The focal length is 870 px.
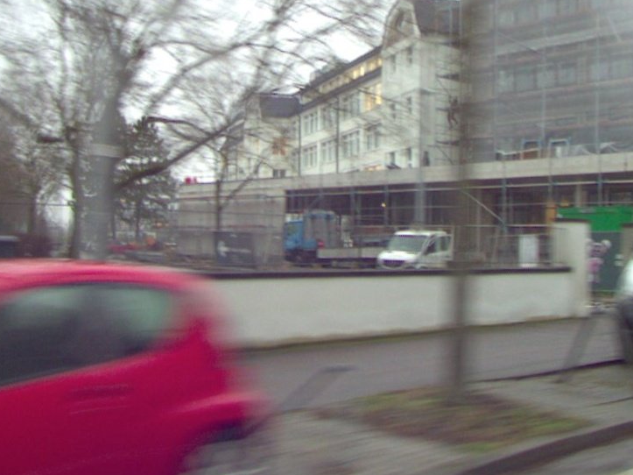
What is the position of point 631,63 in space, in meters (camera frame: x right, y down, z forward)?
(18.33, -9.86, 53.68)

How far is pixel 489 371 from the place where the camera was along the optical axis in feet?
33.7

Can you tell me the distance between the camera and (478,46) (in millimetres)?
7629

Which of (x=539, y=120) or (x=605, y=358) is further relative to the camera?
(x=539, y=120)

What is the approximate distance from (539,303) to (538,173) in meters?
37.4

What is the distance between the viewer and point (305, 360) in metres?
11.5

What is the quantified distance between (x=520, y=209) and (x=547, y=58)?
8709mm

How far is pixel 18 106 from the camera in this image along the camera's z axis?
20.5 metres

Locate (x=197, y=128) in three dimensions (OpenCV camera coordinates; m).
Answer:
(-3.93, -3.40, 28.02)

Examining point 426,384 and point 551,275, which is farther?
point 551,275

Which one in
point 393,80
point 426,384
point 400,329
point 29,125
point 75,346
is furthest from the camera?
point 393,80

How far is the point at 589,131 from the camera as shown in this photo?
48736 mm

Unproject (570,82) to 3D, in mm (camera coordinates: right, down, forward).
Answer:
(14230, -8461, 51411)

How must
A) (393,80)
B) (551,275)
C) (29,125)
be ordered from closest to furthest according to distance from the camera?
1. (551,275)
2. (29,125)
3. (393,80)

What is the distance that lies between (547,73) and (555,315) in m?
36.0

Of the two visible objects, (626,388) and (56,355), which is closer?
(56,355)

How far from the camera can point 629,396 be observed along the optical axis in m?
9.33

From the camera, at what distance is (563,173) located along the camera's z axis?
169 ft

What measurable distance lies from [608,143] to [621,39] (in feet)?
17.1

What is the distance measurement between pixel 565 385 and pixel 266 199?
166 feet

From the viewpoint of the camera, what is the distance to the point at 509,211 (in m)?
54.1

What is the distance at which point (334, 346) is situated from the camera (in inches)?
468

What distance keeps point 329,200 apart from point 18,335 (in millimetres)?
61701
